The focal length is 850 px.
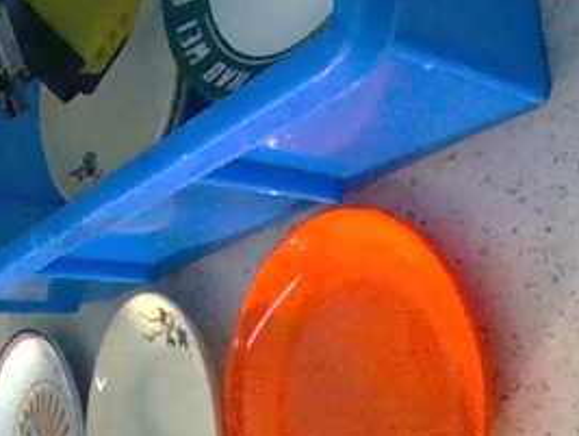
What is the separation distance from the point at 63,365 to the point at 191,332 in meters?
0.16

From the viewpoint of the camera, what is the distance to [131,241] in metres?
0.39

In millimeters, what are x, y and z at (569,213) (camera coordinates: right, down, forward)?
(89, -1, 265)

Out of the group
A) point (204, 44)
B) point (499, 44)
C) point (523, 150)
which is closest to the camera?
point (499, 44)

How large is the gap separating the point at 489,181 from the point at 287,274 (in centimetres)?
10.2

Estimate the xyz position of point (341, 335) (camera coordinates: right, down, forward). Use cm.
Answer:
(2.1, 4.8, 34.1)

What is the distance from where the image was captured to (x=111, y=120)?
1.640 ft

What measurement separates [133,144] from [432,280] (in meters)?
0.24

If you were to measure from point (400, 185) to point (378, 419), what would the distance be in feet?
0.30

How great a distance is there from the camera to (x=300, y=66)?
0.724 ft

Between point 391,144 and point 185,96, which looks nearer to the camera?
point 391,144

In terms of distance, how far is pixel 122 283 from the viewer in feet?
1.55

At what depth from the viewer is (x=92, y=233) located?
333 millimetres

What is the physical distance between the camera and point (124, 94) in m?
0.49

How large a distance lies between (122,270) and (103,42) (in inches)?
4.27

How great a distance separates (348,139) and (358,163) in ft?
0.11

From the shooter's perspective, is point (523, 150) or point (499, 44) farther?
point (523, 150)

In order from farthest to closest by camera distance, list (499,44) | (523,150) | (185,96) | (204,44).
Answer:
(185,96), (204,44), (523,150), (499,44)

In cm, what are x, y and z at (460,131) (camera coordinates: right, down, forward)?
(5.9, -3.0, 29.1)

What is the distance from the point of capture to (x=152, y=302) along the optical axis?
0.44 metres

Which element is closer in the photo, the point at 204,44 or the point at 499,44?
the point at 499,44

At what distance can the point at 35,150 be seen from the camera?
0.53 m

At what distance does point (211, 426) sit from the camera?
0.41m
